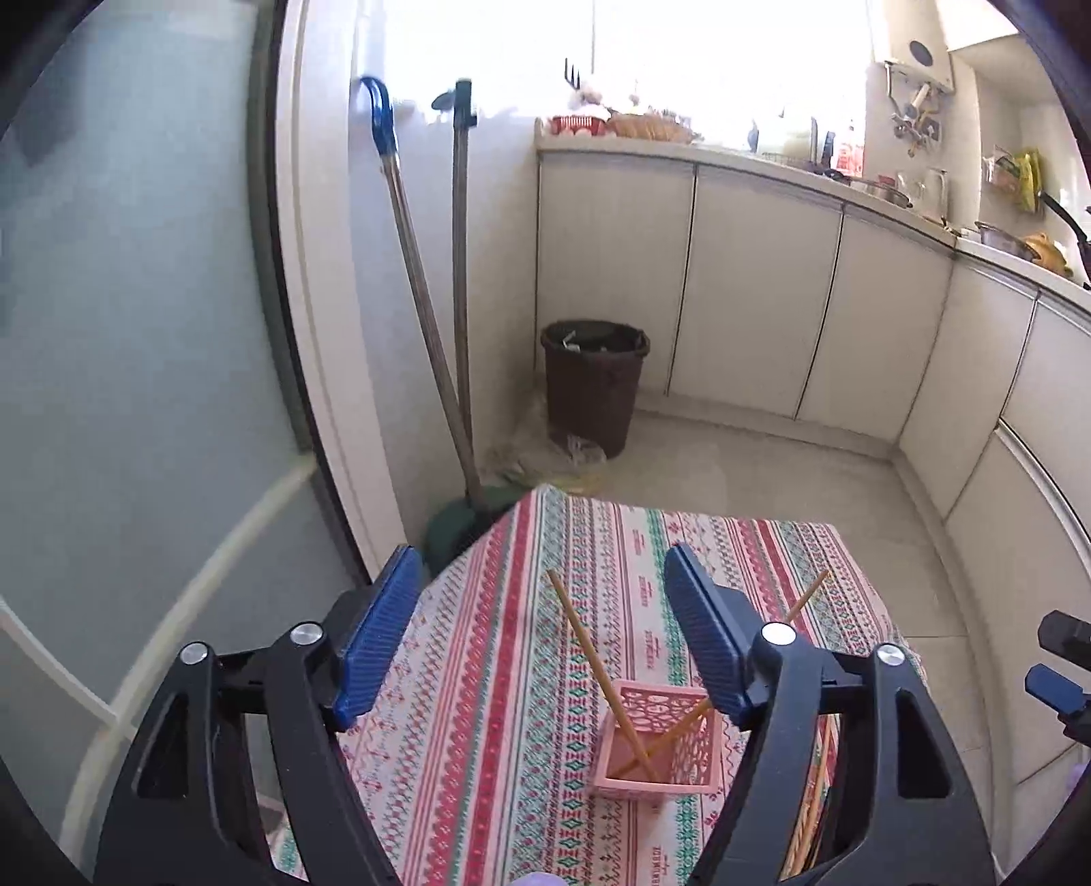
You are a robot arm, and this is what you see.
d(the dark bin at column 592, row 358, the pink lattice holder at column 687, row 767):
77.8 cm.
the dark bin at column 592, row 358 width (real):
21.3 cm.
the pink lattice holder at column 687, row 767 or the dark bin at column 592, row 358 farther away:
The dark bin.
